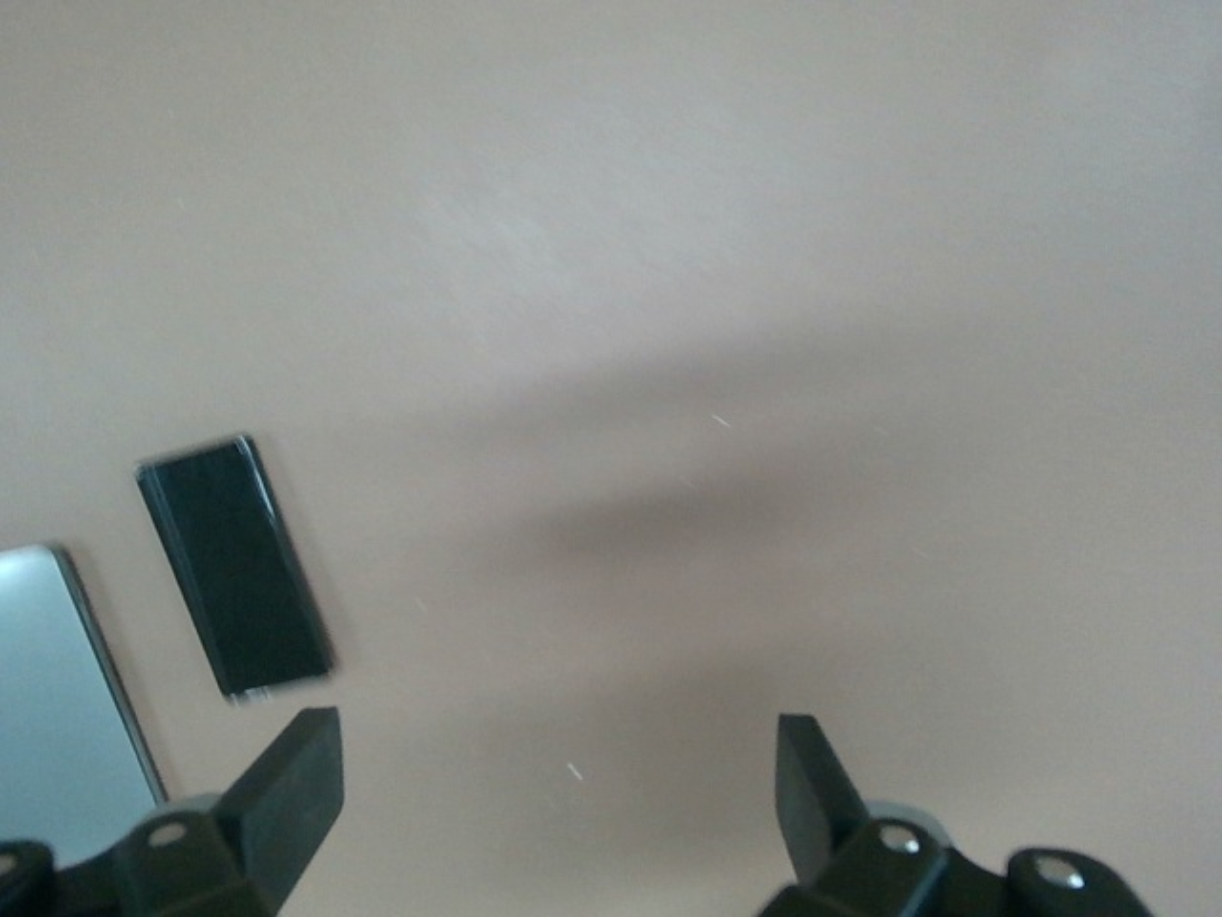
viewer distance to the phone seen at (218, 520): 0.443 meters
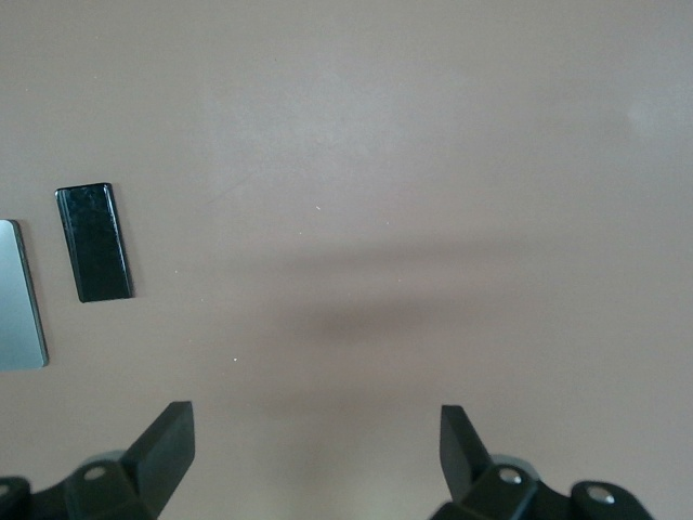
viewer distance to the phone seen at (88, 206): 0.555 meters
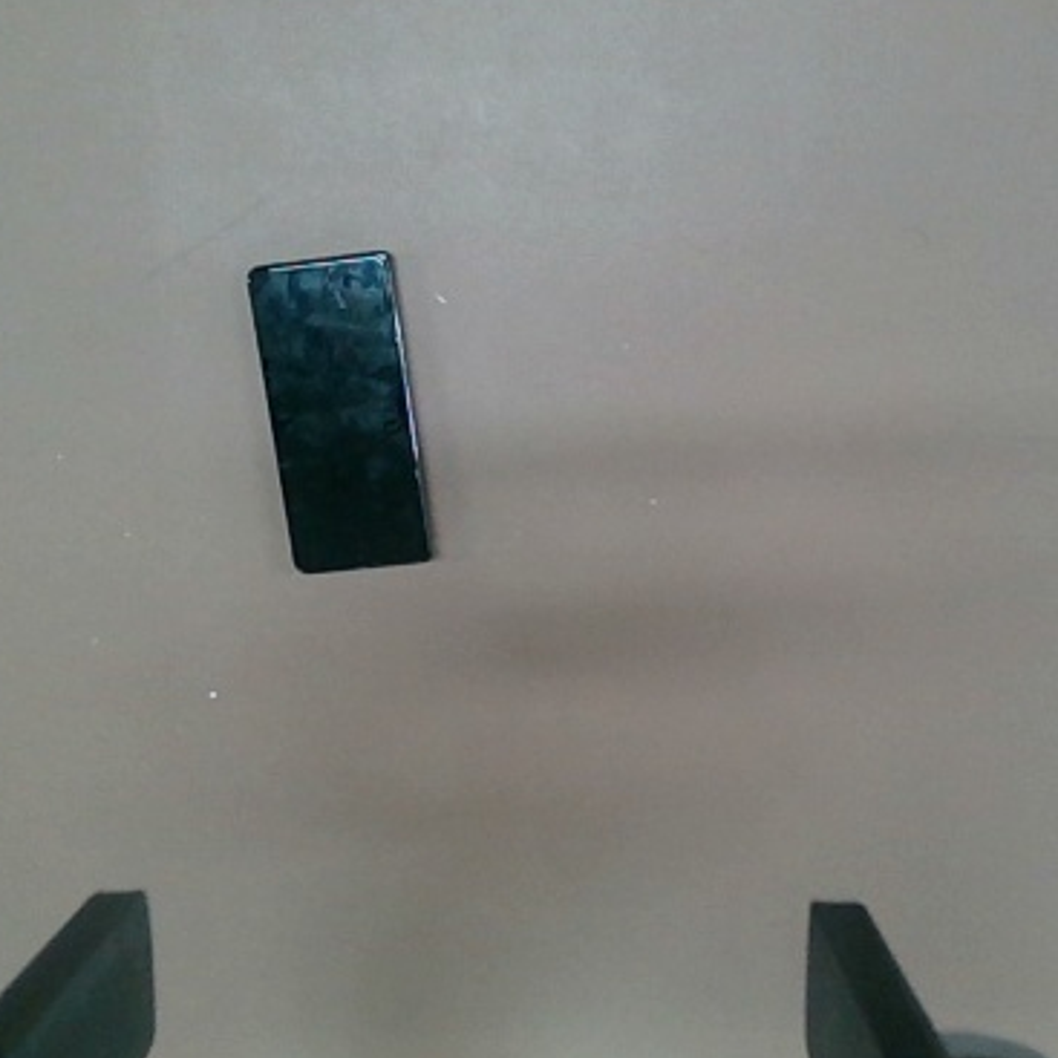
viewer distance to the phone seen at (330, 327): 0.557 meters
